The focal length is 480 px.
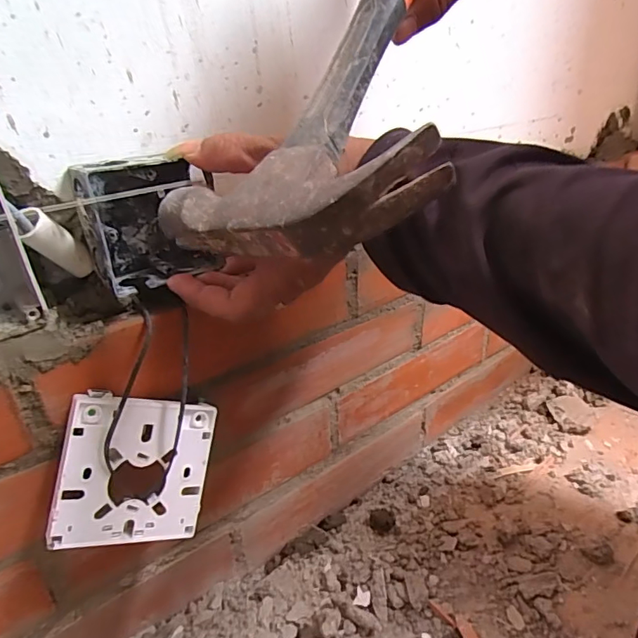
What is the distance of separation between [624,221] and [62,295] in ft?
1.02

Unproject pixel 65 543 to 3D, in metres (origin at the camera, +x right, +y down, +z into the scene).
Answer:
(-0.146, 0.130, 0.280)

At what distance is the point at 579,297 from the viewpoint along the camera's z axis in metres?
0.20

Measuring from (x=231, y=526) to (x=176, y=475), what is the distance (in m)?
0.13

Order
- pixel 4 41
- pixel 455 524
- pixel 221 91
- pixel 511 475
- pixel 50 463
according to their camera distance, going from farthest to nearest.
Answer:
1. pixel 511 475
2. pixel 455 524
3. pixel 221 91
4. pixel 50 463
5. pixel 4 41

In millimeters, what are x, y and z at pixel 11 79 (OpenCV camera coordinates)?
(-162, -126, 254)

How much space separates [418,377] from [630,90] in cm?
52.1

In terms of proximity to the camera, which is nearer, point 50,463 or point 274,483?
point 50,463

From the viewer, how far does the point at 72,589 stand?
1.132 feet

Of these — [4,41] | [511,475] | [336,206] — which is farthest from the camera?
[511,475]

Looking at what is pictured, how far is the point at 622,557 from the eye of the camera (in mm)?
443

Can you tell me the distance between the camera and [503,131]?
1.731 ft

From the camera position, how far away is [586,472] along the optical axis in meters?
0.53

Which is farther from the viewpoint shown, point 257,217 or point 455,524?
point 455,524

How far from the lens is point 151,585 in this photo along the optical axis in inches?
14.99

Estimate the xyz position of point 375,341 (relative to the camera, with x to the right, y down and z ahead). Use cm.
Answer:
(5.3, 2.1, 45.4)

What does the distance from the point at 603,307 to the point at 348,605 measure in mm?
332

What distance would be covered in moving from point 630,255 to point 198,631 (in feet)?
1.33

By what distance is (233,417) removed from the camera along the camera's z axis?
37.8cm

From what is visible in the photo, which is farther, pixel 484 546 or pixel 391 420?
pixel 391 420

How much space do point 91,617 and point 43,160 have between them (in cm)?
31.9

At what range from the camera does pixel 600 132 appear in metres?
0.66

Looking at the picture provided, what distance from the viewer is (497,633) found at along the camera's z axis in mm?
389
